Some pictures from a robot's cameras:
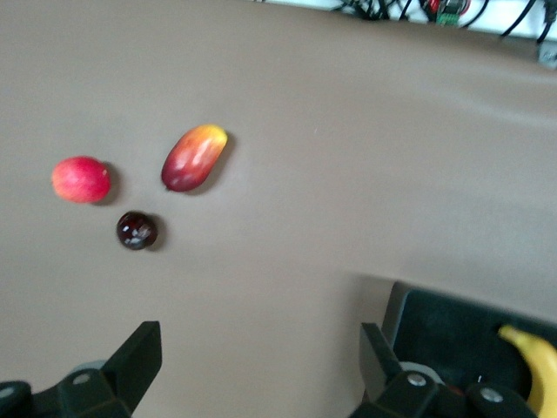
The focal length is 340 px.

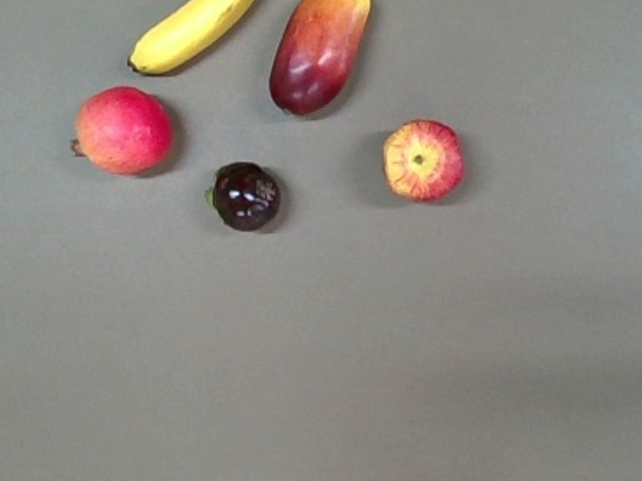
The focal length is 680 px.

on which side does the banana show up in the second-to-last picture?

Right

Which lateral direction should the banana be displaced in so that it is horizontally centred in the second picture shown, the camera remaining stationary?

Right

